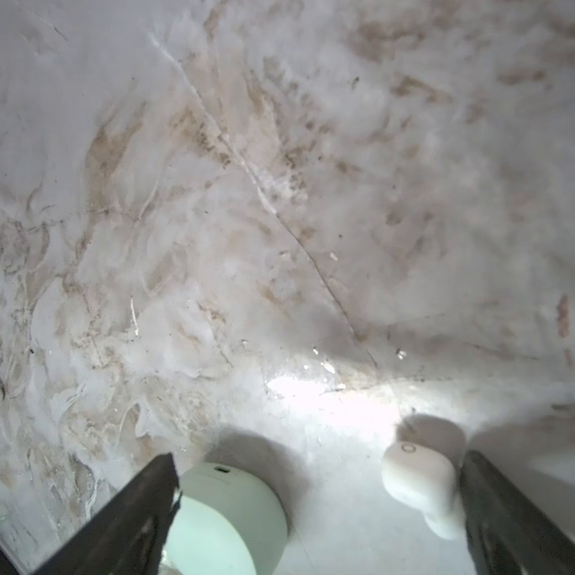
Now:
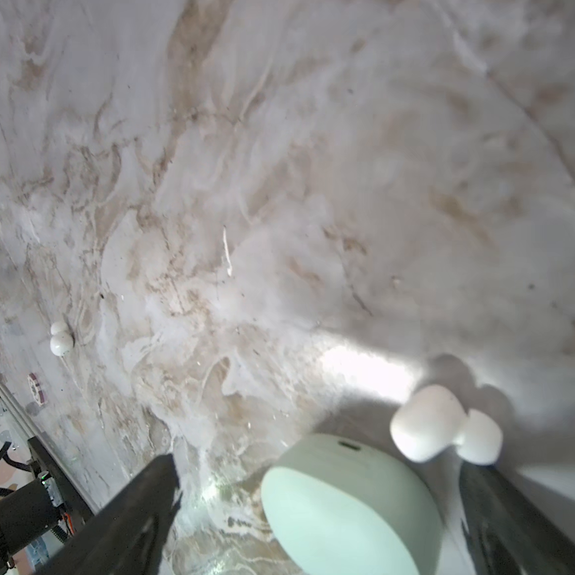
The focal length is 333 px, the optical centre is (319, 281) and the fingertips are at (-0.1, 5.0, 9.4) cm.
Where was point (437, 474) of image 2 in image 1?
[283, 486]
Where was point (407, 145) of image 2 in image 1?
[241, 252]
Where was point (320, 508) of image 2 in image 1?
[192, 521]
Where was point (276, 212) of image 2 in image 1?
[167, 289]
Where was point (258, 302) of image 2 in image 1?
[158, 357]
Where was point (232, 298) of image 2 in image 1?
[139, 354]
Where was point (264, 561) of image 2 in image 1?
out of view
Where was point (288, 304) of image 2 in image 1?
[179, 359]
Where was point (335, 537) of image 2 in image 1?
[200, 542]
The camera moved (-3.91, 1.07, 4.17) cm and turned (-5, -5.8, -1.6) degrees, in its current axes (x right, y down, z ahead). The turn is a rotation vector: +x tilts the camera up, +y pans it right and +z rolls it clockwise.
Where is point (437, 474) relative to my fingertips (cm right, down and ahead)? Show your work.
Match in image 1: (283, 486)
Lens distortion: small
With the camera's turn undone = (283, 486) rotated by (5, 5.8, 1.6) degrees = (313, 446)
Disparity in x = 313 - 437 = -124 px
Pixels from centre = 313 - 319 = -6 px
Depth = (focal length × move right - pixels from centre × move ahead) / disparity = (333 × (-3.91) - (-6) × 4.17) / (-124) = (-1302.03 - (-25.02)) / (-124) = -1277.01 / (-124) = 10.3 cm
Right of the camera ≈ 3.7 cm
Down from the camera ≈ 5.6 cm
From the fingertips = (right, down, depth) - fingertips = (3.7, 5.6, 10.3) - (-0.1, 5.0, 9.4) = (3.8, 0.6, 0.9) cm
Between the fingers? maybe
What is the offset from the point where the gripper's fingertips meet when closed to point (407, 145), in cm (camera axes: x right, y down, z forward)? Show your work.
Match in image 1: (241, 252)
Lens distortion: small
With the camera's turn undone = (241, 252) rotated by (5, 5.8, 1.6) degrees = (276, 222)
Disparity in x = 276 - 407 = -131 px
Pixels from centre = 276 - 319 = -43 px
Depth = (focal length × move right - pixels from centre × move ahead) / disparity = (333 × (-3.91) - (-43) × 4.17) / (-131) = (-1302.03 - (-179.31)) / (-131) = -1122.72 / (-131) = 8.6 cm
Right of the camera ≈ 2.3 cm
Down from the camera ≈ -3.3 cm
From the fingertips = (right, down, depth) - fingertips = (2.3, -3.3, 8.6) - (-0.1, 5.0, 9.4) = (2.4, -8.3, -0.8) cm
Between the fingers? no
